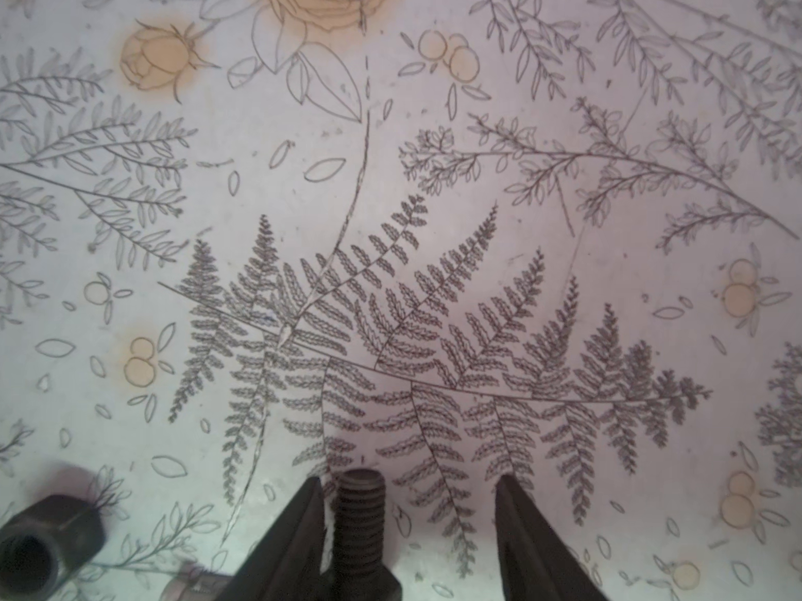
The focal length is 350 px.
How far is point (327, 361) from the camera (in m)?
0.103
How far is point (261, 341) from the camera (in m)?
0.102
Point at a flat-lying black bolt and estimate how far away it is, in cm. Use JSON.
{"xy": [363, 590], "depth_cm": 8.9}
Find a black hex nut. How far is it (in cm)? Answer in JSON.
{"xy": [47, 541], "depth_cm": 8.9}
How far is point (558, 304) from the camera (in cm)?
10.5
